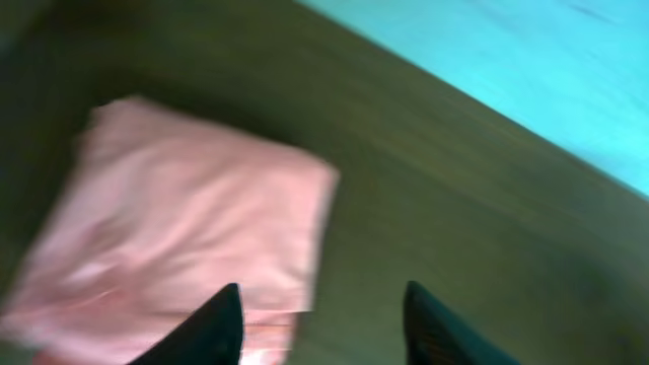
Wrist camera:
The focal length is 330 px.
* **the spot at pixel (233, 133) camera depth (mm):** 311
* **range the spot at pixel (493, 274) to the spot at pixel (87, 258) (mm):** 434
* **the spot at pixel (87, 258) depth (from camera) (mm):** 255
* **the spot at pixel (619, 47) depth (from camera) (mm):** 346
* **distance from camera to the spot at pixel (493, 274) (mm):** 416
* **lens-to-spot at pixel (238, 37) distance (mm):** 423
